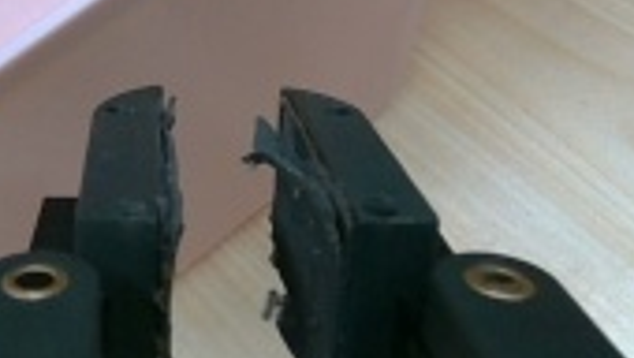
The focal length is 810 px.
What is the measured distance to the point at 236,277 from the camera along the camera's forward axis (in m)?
0.223

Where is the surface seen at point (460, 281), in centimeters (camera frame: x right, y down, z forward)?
(1.2, 0.9, 7.5)

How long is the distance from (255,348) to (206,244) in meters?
0.029

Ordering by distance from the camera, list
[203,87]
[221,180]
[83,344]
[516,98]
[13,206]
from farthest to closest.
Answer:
[516,98] → [221,180] → [203,87] → [13,206] → [83,344]

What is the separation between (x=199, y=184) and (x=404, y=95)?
88 mm

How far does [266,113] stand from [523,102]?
0.098m

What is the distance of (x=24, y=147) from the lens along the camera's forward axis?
0.122 metres

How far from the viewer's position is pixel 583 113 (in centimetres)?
24.8

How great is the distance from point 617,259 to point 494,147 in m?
0.042

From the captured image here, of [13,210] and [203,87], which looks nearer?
[13,210]

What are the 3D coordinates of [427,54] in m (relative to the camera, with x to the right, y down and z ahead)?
(0.032, -0.038, 0.256)

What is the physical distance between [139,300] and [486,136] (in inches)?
7.17

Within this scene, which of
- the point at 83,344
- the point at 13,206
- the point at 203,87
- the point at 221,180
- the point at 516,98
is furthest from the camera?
the point at 516,98

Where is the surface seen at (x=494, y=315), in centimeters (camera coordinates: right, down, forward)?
(1.4, 1.1, 7.1)

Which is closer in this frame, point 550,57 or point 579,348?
point 579,348

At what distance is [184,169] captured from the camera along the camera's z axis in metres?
0.172

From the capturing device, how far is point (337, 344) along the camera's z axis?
3.15 inches

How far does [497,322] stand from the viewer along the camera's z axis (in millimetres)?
70

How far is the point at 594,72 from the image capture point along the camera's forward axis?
0.834 feet

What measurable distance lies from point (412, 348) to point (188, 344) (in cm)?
14.3

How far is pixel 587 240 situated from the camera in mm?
232

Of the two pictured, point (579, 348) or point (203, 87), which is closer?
point (579, 348)

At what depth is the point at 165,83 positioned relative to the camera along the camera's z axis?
0.424 ft
